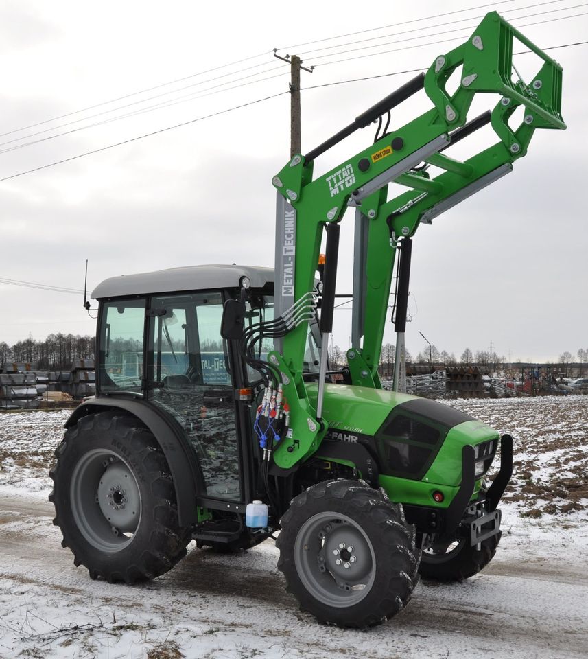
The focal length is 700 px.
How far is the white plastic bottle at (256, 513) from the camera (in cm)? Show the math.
Edges: (256, 500), (256, 529)
True size ≈ 20.7 cm
Size in pixels = 529 - 500 = 29 px
Depth = focal length * true size / size in pixels = 700 * 20.7 / 29 = 499.7 cm
